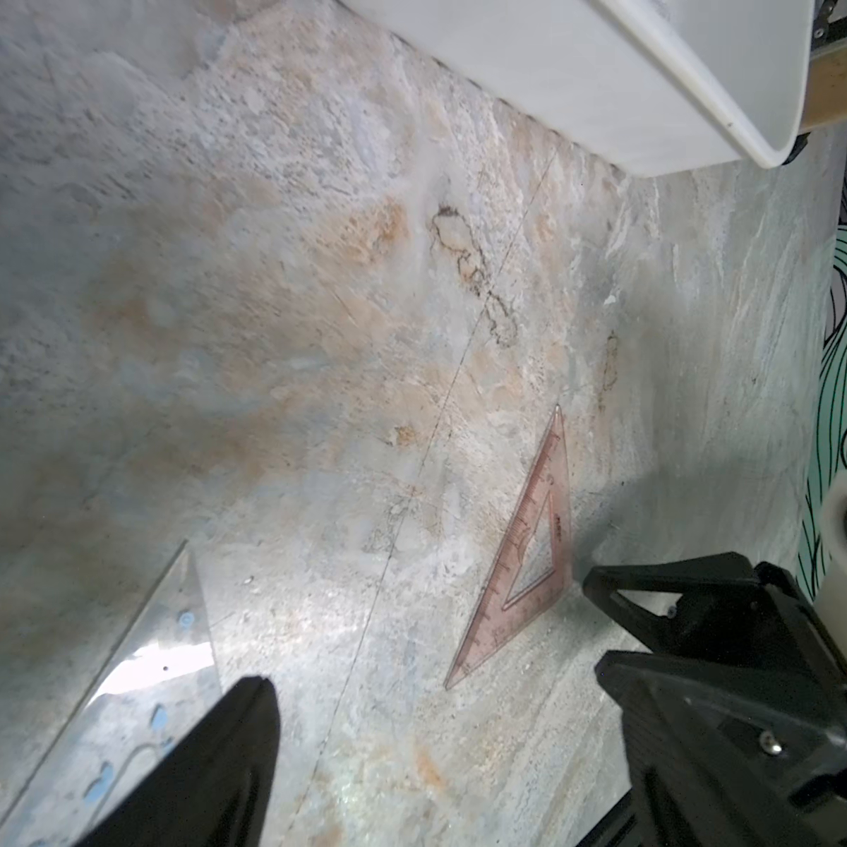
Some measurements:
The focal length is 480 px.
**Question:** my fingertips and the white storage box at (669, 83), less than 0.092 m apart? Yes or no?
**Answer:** no

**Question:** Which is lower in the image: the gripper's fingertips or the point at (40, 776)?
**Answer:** the point at (40, 776)

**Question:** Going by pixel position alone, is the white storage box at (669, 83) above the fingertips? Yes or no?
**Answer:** yes

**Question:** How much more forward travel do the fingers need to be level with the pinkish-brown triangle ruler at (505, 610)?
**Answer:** 0.088 m

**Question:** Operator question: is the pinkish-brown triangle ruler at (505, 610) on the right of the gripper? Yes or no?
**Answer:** yes

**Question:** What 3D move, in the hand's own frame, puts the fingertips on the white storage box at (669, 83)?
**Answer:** 0.064 m right, 0.111 m up and 0.106 m forward

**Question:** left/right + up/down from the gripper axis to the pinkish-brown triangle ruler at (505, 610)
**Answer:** 0.023 m right and 0.069 m down

